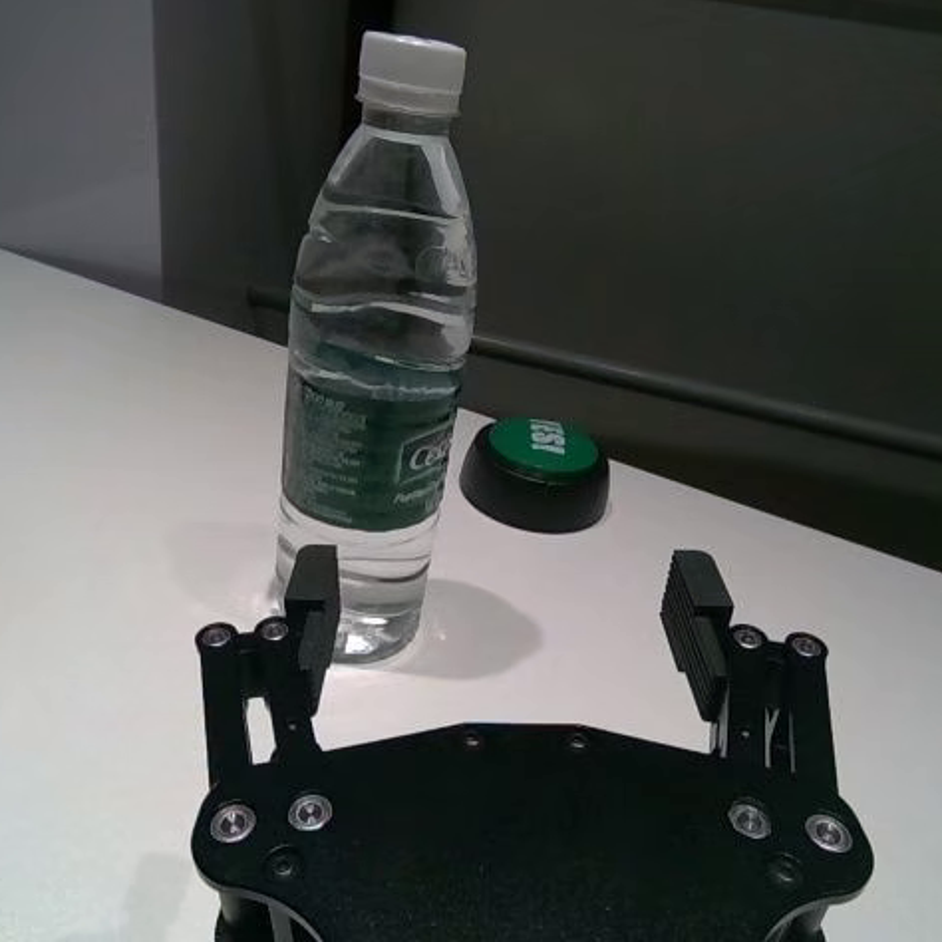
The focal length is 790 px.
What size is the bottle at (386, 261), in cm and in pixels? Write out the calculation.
Physical size ~ 22.6 cm
Edges: (347, 661), (409, 38)
Size in pixels = sqrt((409 - 347)**2 + (661 - 38)**2) = 626 px
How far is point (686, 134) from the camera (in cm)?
84.5
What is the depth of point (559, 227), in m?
0.933
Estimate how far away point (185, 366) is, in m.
0.555
